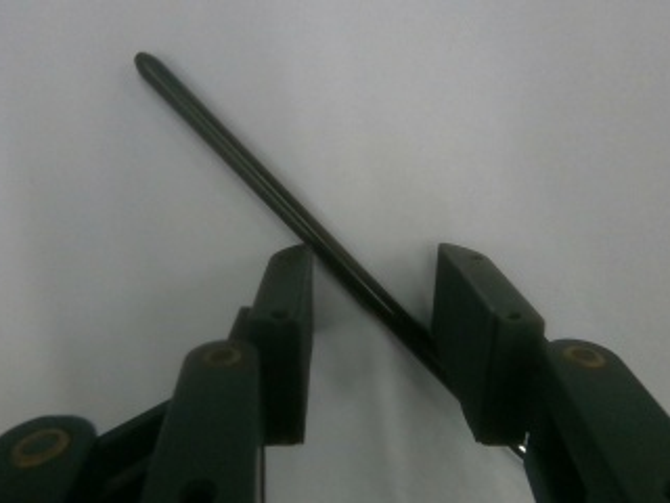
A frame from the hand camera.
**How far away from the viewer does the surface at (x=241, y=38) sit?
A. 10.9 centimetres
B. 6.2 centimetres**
A

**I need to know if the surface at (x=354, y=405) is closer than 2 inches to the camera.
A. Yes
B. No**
B

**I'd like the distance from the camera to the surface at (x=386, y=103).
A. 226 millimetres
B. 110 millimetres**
B

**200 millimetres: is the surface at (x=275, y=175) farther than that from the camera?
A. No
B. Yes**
A

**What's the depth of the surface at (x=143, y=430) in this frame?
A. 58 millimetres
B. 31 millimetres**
A

